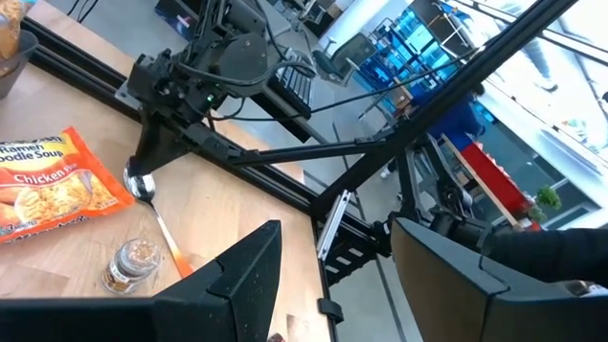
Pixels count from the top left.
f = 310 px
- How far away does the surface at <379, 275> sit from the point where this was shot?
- ~2546 mm
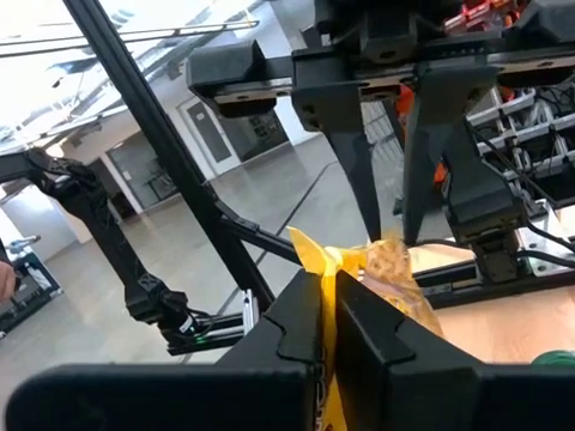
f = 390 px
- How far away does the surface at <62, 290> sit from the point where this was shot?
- ~5183 mm
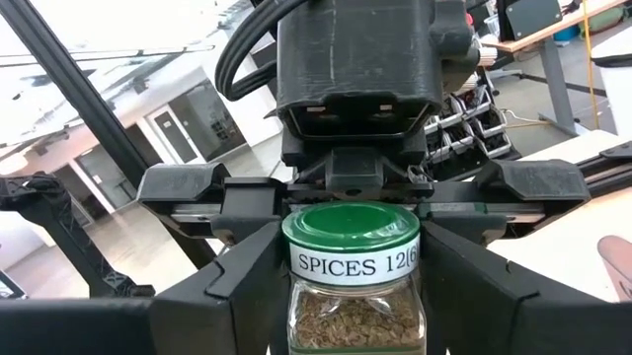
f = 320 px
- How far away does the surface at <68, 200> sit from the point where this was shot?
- ~632 mm
